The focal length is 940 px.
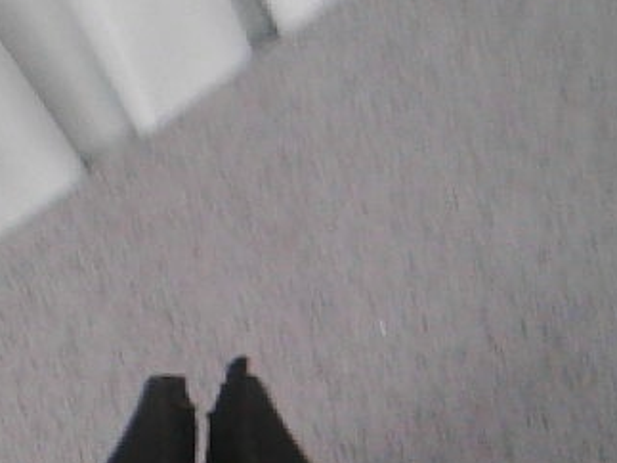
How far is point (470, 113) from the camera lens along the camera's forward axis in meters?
0.547

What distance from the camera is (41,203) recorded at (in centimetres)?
54.7

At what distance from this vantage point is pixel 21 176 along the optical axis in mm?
522

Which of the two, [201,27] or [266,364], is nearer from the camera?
[266,364]

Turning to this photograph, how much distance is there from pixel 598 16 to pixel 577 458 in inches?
10.71

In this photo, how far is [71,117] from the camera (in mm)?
546

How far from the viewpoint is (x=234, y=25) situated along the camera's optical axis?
22.58 inches

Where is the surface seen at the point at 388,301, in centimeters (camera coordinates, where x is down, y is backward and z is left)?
(3.5, -48.6, -4.0)

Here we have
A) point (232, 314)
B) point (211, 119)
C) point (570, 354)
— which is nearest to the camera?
point (570, 354)

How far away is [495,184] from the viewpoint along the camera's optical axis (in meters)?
0.517

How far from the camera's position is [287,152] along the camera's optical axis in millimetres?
551

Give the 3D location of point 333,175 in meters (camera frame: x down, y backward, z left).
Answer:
(-0.032, -0.536, -0.014)

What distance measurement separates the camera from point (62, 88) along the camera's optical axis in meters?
0.528

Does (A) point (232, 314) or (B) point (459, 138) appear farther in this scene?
(B) point (459, 138)

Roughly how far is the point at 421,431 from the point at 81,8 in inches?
10.64

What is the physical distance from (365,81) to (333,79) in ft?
0.065

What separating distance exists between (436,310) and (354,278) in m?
0.045

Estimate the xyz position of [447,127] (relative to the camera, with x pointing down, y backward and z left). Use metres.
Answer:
(-0.059, -0.544, -0.078)

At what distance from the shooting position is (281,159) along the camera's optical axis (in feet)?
1.797

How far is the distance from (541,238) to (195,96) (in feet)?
0.732

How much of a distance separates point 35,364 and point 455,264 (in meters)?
0.226

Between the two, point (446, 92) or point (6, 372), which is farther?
point (446, 92)

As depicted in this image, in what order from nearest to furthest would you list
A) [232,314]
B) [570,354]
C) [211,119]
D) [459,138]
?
1. [570,354]
2. [232,314]
3. [459,138]
4. [211,119]
